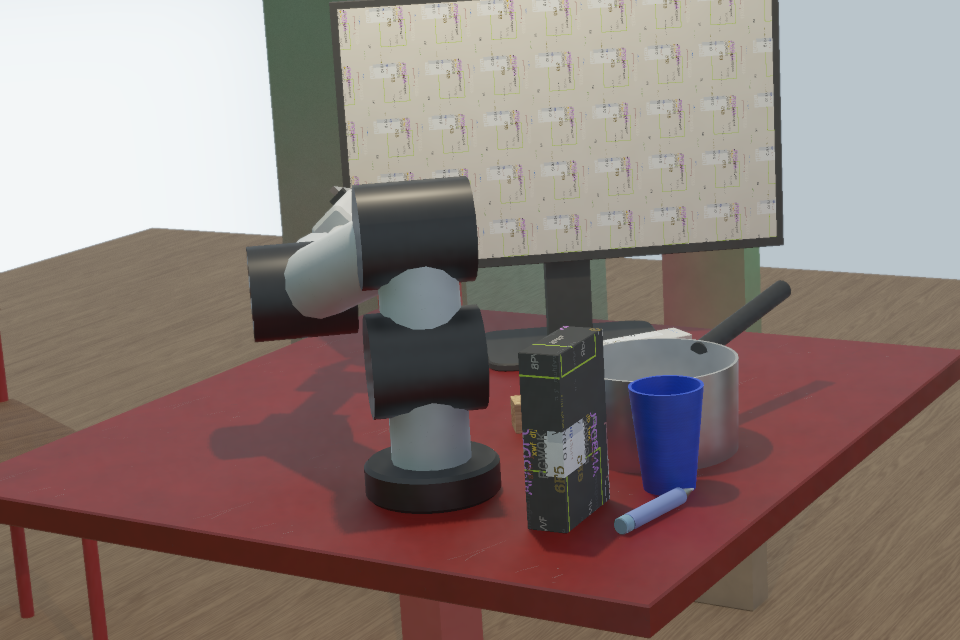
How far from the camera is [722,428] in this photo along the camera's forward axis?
191.8 centimetres

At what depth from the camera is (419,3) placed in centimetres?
227.3

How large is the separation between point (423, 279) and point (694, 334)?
69.3cm

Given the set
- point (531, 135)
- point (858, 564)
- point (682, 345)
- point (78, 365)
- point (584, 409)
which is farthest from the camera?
point (78, 365)

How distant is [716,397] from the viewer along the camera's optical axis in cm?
190.3

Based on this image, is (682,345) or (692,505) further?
(682,345)

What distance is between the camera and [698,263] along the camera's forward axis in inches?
142.72

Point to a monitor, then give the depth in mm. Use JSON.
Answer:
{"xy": [571, 129], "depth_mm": 2322}

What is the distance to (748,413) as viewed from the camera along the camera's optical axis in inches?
81.99

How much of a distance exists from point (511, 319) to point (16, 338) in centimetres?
407.1

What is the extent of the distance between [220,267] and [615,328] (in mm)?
4937

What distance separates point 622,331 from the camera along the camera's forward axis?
95.32 inches

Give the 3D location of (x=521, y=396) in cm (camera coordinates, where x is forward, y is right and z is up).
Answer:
(173.9, 3.8, -6.9)

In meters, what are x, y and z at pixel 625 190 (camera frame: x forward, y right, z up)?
(2.345, 0.177, 0.158)

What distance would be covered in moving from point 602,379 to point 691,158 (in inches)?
24.08

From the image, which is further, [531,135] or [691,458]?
[531,135]

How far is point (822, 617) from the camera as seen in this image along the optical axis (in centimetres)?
369.9

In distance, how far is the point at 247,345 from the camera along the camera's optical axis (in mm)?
6044

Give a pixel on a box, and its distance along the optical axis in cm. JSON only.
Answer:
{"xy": [564, 428], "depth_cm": 173.3}
